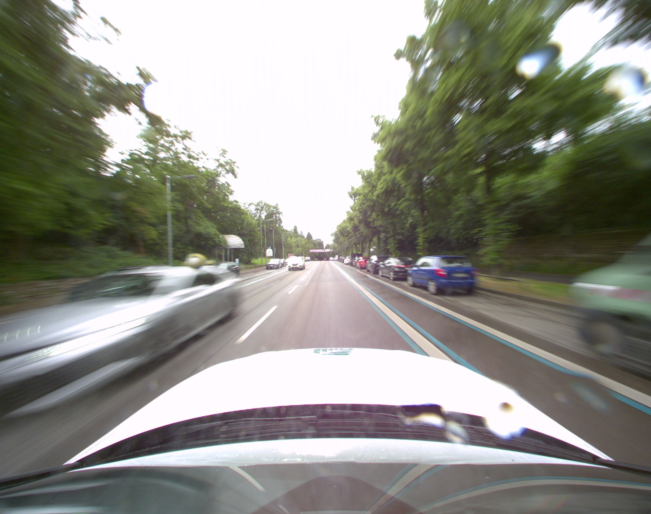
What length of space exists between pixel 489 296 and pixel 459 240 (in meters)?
17.1

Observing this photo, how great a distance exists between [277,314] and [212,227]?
23980 mm

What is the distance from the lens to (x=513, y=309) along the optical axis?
6596mm

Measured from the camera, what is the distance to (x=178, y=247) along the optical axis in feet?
77.8

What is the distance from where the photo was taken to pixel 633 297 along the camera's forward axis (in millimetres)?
3018

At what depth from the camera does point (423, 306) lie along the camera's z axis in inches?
283

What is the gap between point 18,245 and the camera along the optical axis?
37.2 feet

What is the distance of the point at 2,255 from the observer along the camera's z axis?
1126cm

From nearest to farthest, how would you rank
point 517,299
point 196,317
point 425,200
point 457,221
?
point 196,317 < point 517,299 < point 425,200 < point 457,221

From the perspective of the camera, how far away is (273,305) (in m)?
7.97

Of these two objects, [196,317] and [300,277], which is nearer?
[196,317]

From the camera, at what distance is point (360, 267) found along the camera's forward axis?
90.8 feet

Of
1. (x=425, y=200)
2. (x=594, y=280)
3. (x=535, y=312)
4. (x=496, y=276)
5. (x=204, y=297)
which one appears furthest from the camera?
(x=425, y=200)

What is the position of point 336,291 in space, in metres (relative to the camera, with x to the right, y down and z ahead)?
(0.27, 1.55, 10.76)

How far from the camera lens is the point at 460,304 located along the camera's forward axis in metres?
7.37

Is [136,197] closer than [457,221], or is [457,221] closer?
[136,197]

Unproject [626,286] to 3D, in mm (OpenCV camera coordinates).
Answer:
(3796, 389, 3121)

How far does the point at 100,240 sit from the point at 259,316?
67.4 ft

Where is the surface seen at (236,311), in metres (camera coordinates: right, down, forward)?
(-2.57, 1.53, 6.71)

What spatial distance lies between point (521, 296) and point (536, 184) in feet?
33.4

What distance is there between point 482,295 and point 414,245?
3009cm

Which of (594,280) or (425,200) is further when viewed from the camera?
(425,200)

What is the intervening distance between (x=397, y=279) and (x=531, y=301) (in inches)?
317
